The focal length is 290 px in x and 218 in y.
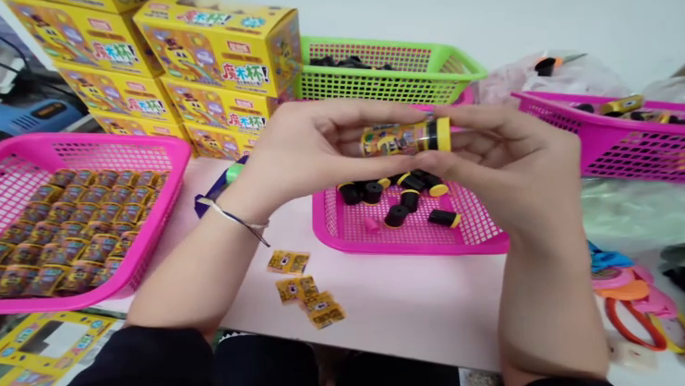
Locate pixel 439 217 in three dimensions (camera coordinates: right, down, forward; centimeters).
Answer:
(15.5, 5.5, 47.1)

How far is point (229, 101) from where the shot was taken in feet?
1.498

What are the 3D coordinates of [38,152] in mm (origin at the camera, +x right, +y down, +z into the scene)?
(-467, -78, 465)

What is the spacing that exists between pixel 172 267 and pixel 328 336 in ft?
0.693

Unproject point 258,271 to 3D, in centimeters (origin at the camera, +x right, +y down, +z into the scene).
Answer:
(-11.7, 14.4, 38.3)

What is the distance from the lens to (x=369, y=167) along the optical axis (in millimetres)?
197

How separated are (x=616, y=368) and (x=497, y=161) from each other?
0.384 m

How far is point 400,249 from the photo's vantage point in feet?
1.096

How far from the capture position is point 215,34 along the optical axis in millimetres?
374

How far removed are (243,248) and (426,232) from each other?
12.12 inches

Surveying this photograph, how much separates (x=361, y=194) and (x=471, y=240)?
0.196m

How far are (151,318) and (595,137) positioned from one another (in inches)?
20.35

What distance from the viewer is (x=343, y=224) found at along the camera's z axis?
0.456 metres

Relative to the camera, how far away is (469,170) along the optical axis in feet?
0.634

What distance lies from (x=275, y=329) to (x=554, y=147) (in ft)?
1.164

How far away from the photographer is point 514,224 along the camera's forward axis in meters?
0.203

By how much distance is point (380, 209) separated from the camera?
1.605 ft

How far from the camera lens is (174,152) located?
46.4 cm
